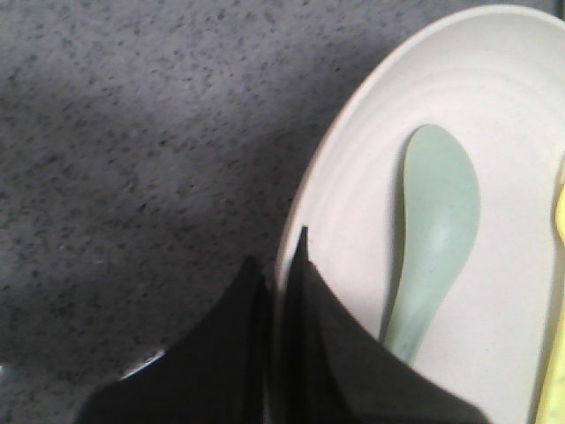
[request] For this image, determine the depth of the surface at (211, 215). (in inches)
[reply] 7.2 in
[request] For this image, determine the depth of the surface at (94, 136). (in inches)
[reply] 6.6 in
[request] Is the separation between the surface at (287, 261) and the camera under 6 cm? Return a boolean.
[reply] False
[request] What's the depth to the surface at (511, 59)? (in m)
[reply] 0.180 m
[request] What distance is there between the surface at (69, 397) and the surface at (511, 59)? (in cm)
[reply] 21.3 cm
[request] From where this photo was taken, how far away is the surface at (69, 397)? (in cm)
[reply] 15.4 cm
